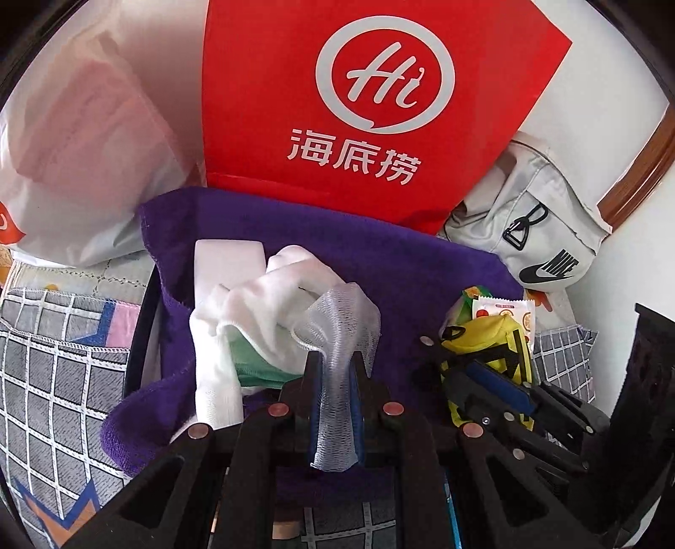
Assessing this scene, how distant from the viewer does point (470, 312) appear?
20.2 cm

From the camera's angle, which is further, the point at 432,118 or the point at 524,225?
the point at 524,225

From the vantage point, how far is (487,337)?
163 mm

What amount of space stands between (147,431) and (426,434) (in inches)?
5.47

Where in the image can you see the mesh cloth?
[338,363]

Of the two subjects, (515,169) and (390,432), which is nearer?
(390,432)

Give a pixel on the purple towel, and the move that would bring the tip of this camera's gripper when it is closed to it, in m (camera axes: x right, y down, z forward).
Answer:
(380, 254), offset (0.043, -0.071, 0.101)

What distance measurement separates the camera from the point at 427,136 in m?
0.148

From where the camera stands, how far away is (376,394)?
88 millimetres

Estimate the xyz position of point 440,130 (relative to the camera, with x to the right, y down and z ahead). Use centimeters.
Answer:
(7.4, -11.2, 14.2)

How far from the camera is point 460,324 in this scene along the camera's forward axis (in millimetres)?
194

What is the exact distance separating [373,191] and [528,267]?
22.7cm

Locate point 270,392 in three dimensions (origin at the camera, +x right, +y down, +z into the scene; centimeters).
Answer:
(-4.1, 6.4, 15.6)

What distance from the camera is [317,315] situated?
120 mm

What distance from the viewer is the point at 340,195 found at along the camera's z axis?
0.653 feet

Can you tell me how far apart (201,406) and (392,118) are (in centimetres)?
19.6

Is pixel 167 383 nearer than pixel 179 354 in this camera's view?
Yes

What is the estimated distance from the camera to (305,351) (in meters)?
0.131

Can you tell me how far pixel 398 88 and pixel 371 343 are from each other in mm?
154
